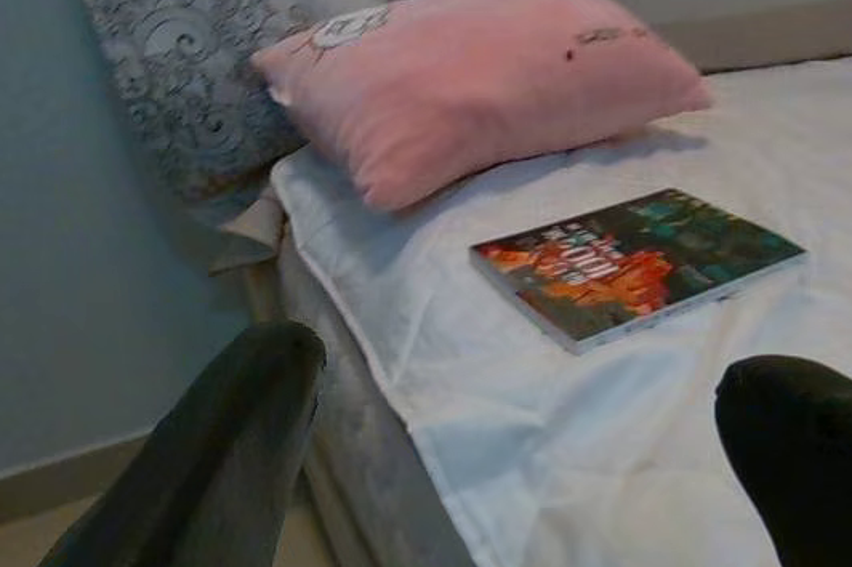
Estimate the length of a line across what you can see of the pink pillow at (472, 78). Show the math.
Physical span ~ 32.5 cm
Opposite edges: (305, 133), (642, 24)
Span in pixels = sqrt((642 - 305)**2 + (133 - 24)**2) = 354 px
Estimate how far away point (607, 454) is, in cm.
32.9
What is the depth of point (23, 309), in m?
0.877
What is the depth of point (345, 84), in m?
0.533
